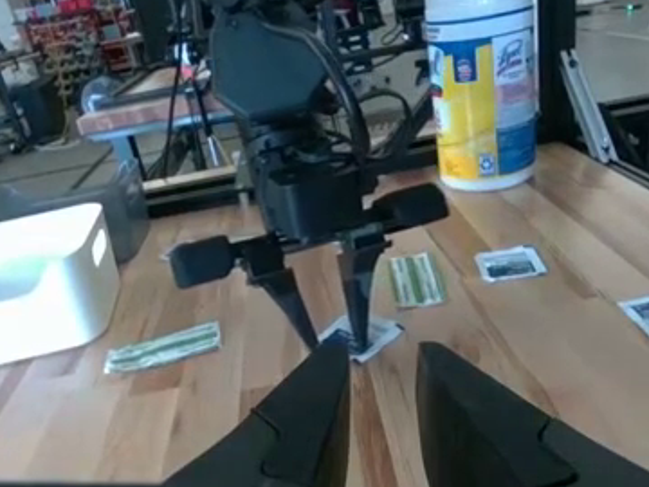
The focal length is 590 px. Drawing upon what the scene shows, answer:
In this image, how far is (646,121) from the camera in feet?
2.448

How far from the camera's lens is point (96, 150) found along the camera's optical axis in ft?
14.690

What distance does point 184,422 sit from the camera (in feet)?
1.225

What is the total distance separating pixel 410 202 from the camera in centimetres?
39.1

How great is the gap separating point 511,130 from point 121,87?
1711 millimetres

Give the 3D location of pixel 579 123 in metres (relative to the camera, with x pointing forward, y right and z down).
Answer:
(0.705, 0.309, -0.145)

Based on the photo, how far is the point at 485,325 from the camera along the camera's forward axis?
41.3cm

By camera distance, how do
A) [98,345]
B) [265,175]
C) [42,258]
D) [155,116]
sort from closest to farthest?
[265,175] < [98,345] < [42,258] < [155,116]

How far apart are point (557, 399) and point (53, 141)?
5224mm

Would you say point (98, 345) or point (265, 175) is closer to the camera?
point (265, 175)

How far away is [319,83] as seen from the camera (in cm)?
31.8

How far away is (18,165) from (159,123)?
330.1 centimetres

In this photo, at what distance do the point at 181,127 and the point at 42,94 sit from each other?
3713 mm

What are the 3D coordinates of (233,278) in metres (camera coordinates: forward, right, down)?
(0.556, -0.086, 0.034)

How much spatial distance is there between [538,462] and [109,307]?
1.668 ft

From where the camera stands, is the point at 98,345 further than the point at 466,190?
No

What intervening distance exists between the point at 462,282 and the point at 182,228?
37.1 cm

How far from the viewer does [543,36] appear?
0.686 m

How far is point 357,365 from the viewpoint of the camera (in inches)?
15.65

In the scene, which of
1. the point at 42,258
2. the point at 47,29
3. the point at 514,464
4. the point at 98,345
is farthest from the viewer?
the point at 47,29

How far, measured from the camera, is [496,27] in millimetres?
570

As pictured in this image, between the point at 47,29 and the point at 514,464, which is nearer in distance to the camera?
the point at 514,464

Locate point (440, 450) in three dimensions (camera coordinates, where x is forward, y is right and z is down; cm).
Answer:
(8.8, 1.8, 3.2)
